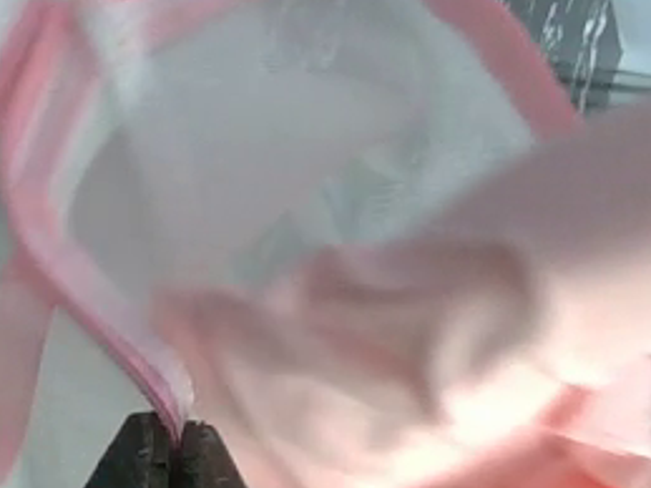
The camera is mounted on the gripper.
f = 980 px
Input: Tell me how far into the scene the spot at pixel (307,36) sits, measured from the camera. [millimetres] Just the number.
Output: 181
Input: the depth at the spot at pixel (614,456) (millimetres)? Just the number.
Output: 181
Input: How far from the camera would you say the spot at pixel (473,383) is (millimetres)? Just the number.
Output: 140
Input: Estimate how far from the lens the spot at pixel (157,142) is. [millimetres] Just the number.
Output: 165
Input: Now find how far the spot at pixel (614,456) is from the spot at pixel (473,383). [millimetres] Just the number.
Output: 55
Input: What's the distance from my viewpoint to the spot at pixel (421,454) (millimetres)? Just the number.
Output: 151
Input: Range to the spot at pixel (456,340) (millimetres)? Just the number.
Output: 139
